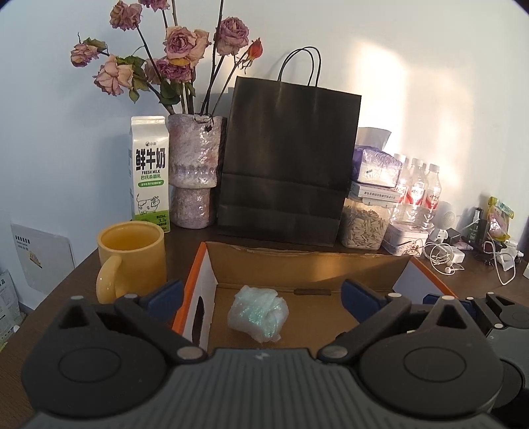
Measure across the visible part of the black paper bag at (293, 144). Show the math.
Physical span ≈ 24.7 cm
Opposite edges: (226, 135), (353, 153)
Apparent span = √((353 − 226)² + (153 − 135)²) = 128 px
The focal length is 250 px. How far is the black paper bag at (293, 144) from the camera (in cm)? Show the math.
Distance = focal length × physical span / apparent span = 250 × 24.7 / 128 = 48.2 cm
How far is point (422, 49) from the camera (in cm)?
44.6
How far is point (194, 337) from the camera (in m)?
0.20
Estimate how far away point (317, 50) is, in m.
0.46
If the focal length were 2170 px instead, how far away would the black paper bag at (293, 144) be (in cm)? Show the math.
Distance = focal length × physical span / apparent span = 2170 × 24.7 / 128 = 418.7 cm
